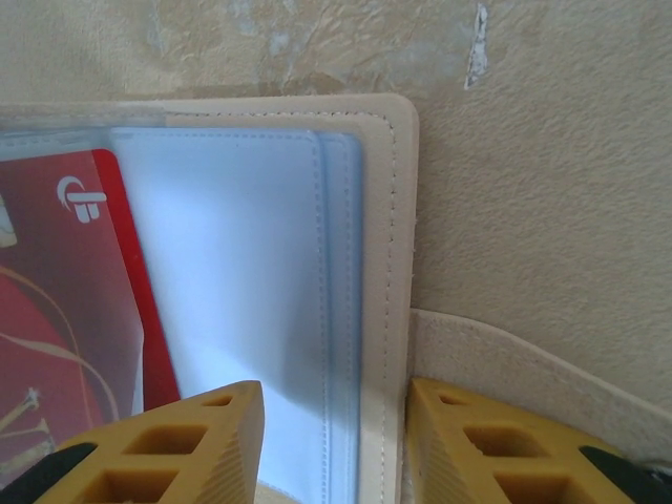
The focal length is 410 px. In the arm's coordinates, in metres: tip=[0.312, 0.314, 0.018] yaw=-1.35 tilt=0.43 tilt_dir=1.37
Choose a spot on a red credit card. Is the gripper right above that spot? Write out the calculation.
Red credit card: pixel (78, 309)
Spot straight below the gripper: (339, 394)
Offset right in the image: about -0.061 m
Offset up in the image: about 0.018 m
Image right, in the arm's axes = (cos(yaw), sin(yaw)) = (cos(-1.35), sin(-1.35)) = (0.219, -0.976)
Image up, in the arm's axes = (-sin(yaw), cos(yaw)) = (0.976, 0.219)
Move = offset right * image right + offset up * image up = -0.061 * (0.219, -0.976) + 0.018 * (0.976, 0.219) = (0.004, 0.063) m
Target = tip + move = (0.312, 0.314) + (0.004, 0.063) = (0.316, 0.377) m
Length of the move = sqrt(0.004^2 + 0.063^2) = 0.063 m
Lined up (within 0.02 m)? 0.063 >= 0.02, so no
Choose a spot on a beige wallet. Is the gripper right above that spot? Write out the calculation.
Beige wallet: pixel (383, 120)
Spot straight below the gripper: (339, 394)
Offset right in the image: about 0.009 m
Offset up in the image: about 0.060 m
Image right, in the arm's axes = (cos(yaw), sin(yaw)) = (cos(-1.35), sin(-1.35)) = (0.219, -0.976)
Image up, in the arm's axes = (-sin(yaw), cos(yaw)) = (0.976, 0.219)
Move = offset right * image right + offset up * image up = 0.009 * (0.219, -0.976) + 0.060 * (0.976, 0.219) = (0.061, 0.004) m
Target = tip + move = (0.312, 0.314) + (0.061, 0.004) = (0.373, 0.318) m
Length of the move = sqrt(0.061^2 + 0.004^2) = 0.061 m
Lined up (within 0.02 m)? 0.061 >= 0.02, so no
